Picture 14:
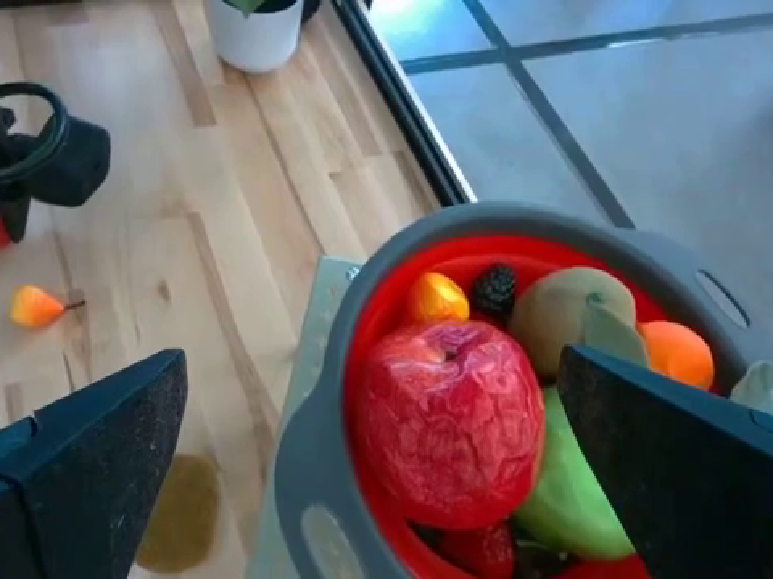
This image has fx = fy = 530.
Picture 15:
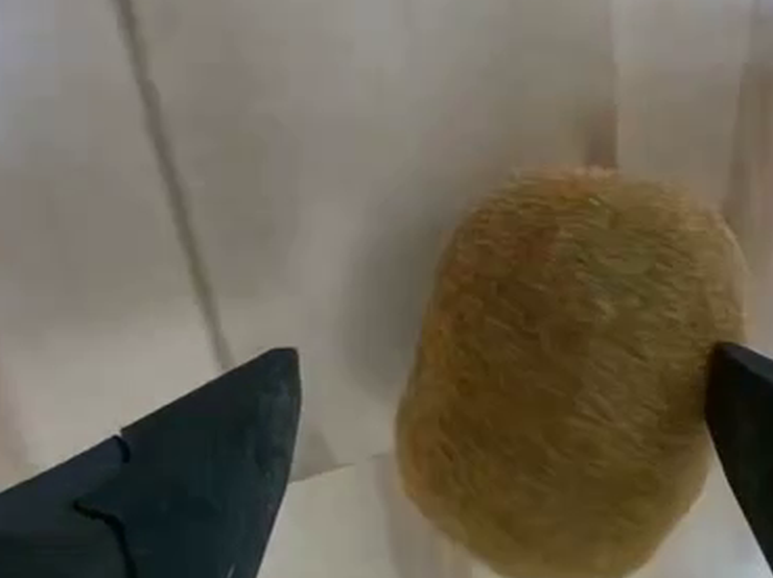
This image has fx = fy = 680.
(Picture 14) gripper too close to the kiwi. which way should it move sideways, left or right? left
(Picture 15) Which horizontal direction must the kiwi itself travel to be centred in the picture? left
